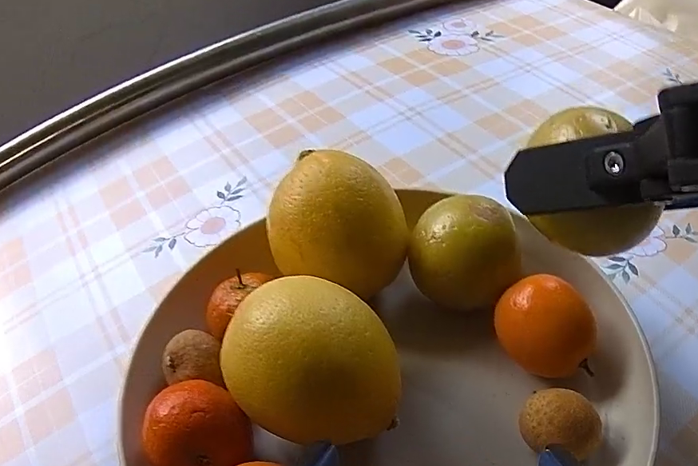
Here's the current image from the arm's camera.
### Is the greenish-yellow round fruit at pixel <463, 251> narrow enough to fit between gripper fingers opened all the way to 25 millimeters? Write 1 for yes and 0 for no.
0

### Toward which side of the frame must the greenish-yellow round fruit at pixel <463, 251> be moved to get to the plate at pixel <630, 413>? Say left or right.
right

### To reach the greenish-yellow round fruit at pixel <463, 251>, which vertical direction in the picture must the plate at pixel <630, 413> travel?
up

